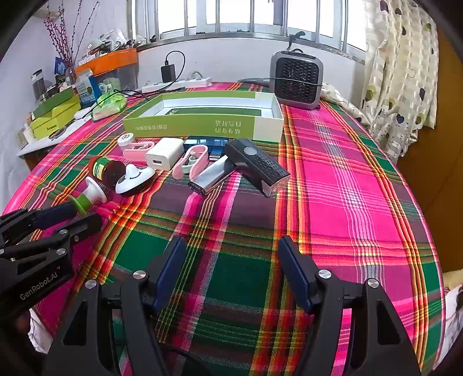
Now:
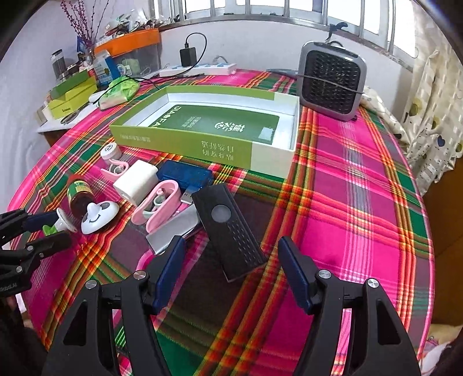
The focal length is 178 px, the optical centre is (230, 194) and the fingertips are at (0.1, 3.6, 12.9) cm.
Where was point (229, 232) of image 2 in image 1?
[259, 158]
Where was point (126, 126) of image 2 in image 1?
[142, 117]
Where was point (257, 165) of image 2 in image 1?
[257, 135]
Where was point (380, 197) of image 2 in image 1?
[349, 149]
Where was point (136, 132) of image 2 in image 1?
[152, 122]
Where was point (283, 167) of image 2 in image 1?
[278, 132]
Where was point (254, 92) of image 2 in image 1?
[239, 93]
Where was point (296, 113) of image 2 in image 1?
[275, 104]
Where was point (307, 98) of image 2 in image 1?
[279, 95]
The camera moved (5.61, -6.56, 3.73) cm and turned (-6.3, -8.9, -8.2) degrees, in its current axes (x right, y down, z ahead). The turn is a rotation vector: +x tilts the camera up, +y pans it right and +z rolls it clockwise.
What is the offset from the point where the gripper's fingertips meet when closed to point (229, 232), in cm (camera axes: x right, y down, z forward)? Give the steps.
In image 1: (259, 158)
Lens distortion: small
With the camera's turn undone = (259, 158) rotated by (6.3, 8.9, 8.2) degrees = (296, 142)
Disparity in y = 142 - 232 = -90 px
Pixels from centre = 142 - 194 = -52 px
Depth = (focal length · move down - pixels from centre · move ahead) / disparity = (178 · (-6.56) - (-52) · 3.73) / (-90) = (-1167.68 - (-193.96)) / (-90) = -973.72 / (-90) = 10.8 cm
Right of the camera = (x - centre x) · depth / focal length = (229 - 230) · 10.8 / 178 = -0.1 cm
Down from the camera = (y - centre y) · depth / focal length = (232 - 194) · 10.8 / 178 = 2.3 cm
From the fingertips = (right, down, depth) - fingertips = (-0.1, 2.3, 10.8) - (0.1, 3.6, 12.9) = (-0.2, -1.3, -2.1) cm
Would the fingertips close on that exact spot? no
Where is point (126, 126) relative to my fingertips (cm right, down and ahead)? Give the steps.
In image 1: (142, 117)
Lens distortion: too large to triangulate
Estimated depth ≈ 18.2 cm
Right of the camera ≈ -13.0 cm
Down from the camera ≈ -8.4 cm
From the fingertips = (right, down, depth) - fingertips = (-13.0, -8.4, 18.2) - (0.1, 3.6, 12.9) = (-13.1, -12.0, 5.3) cm
Would the fingertips close on that exact spot? no
